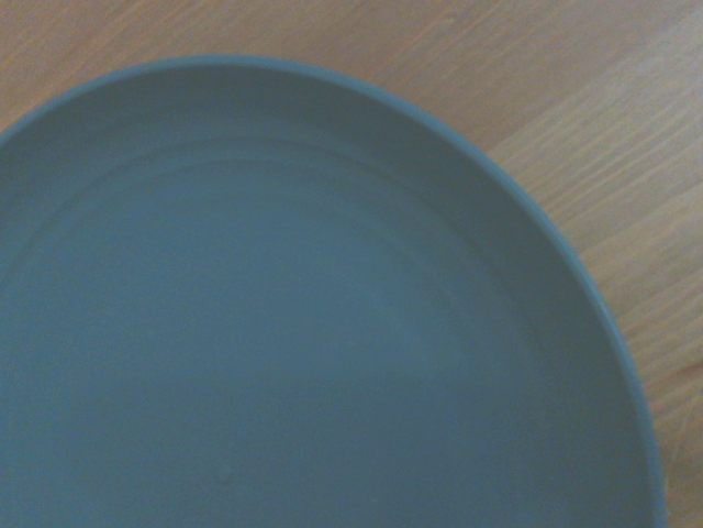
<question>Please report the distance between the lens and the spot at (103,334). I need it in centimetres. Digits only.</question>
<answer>17.9</answer>
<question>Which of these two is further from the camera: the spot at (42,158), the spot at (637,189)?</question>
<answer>spot at (42,158)</answer>
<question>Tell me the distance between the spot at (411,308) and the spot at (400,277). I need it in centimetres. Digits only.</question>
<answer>0.8</answer>
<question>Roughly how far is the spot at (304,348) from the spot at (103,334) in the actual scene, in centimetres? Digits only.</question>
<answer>5.7</answer>
